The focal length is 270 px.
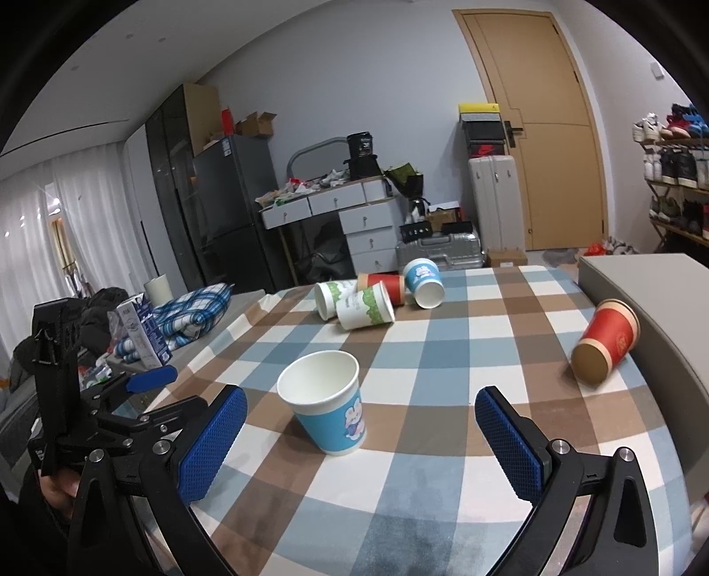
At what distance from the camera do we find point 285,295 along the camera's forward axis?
0.697 meters

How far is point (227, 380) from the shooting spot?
0.395m

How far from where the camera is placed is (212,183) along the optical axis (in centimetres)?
185.8

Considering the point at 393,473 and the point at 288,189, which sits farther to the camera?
the point at 288,189

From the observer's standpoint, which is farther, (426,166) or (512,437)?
(426,166)

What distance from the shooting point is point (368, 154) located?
156.7cm

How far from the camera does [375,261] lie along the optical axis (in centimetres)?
183.5

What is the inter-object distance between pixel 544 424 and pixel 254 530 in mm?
278

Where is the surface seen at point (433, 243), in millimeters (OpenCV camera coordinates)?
(384, -344, 1408)

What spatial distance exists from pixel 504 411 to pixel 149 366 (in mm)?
543

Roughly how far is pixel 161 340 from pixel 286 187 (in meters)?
1.749

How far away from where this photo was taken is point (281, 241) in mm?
2163

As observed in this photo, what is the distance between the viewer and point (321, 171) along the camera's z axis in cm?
204.0

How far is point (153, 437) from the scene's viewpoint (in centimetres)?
11.7

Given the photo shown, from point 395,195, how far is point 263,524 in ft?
6.564

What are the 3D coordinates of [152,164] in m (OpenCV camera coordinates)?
(-2.300, -1.572, 2.018)

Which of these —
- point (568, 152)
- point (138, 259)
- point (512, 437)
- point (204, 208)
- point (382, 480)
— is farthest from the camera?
point (138, 259)
